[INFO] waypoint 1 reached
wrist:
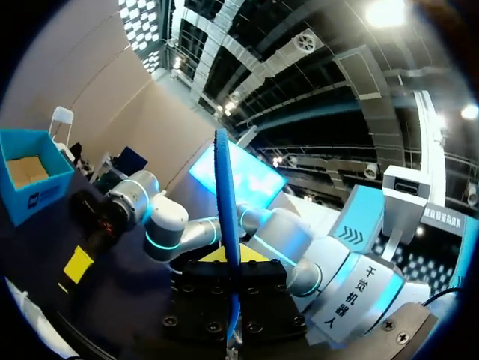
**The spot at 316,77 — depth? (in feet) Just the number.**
13.4

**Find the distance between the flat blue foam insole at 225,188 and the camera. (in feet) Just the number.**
0.3

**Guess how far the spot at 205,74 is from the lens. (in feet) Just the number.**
21.0

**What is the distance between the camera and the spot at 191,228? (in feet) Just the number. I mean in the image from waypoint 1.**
1.5

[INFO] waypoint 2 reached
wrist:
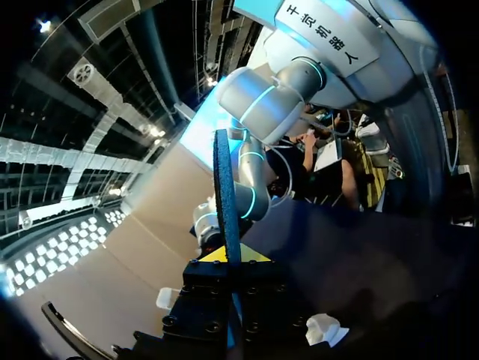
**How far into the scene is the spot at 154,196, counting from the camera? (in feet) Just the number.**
7.4

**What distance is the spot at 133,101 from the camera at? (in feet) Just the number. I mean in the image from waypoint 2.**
15.7

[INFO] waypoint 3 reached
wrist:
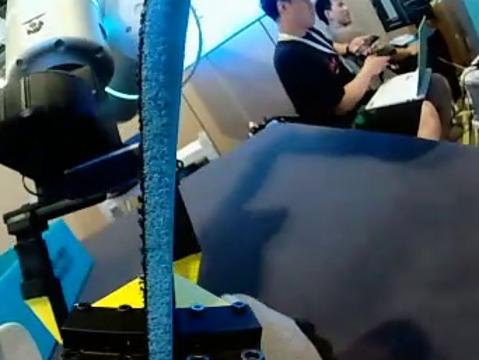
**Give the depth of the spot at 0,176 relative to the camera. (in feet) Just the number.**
6.2

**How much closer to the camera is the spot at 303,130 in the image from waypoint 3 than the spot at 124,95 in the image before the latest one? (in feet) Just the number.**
11.2

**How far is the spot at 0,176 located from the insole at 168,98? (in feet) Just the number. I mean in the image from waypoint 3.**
8.8

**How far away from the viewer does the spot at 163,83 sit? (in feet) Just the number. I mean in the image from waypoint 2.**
17.5

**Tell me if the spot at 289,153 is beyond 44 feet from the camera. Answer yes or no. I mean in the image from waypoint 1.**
no

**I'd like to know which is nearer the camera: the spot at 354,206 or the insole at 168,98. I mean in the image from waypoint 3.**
insole at 168,98

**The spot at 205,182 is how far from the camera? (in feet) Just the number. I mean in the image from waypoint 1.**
6.1

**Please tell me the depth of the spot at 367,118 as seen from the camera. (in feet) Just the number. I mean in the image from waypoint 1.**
10.6

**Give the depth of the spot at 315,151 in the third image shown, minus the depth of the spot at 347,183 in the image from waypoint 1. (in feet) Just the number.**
-18.3

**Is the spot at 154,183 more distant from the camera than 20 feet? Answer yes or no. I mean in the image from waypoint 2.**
no

